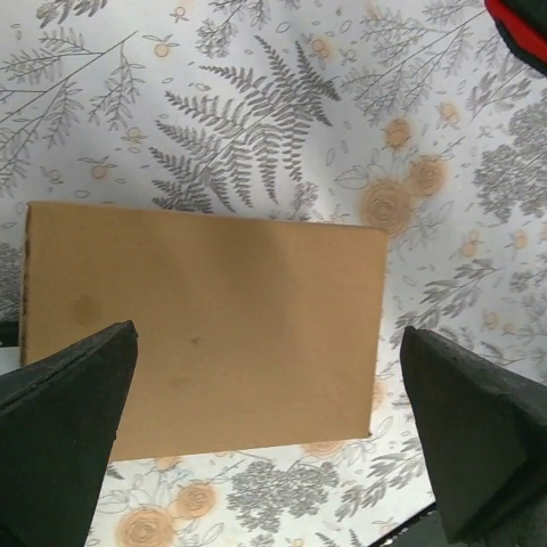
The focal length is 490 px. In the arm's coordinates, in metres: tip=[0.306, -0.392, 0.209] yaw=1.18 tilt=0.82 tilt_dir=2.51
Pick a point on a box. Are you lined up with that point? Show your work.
Box: at (248, 295)
Where the gripper would land if lowered vertically: (219, 301)
Offset right in the picture ≈ 0.014 m
Offset up in the picture ≈ 0.003 m
Picture right, in the arm's axes = (cos(yaw), sin(yaw)) = (cos(1.18), sin(1.18)) = (0.381, 0.925)
Picture up, in the arm's axes = (-sin(yaw), cos(yaw)) = (-0.925, 0.381)
Move = offset right * picture right + offset up * picture up = 0.014 * (0.381, 0.925) + 0.003 * (-0.925, 0.381) = (0.003, 0.014) m
Target = tip + move = (0.306, -0.392) + (0.003, 0.014) = (0.309, -0.378) m
Length of the move = sqrt(0.003^2 + 0.014^2) = 0.014 m
Lined up (within 0.02 m)? 0.014 < 0.02, so yes
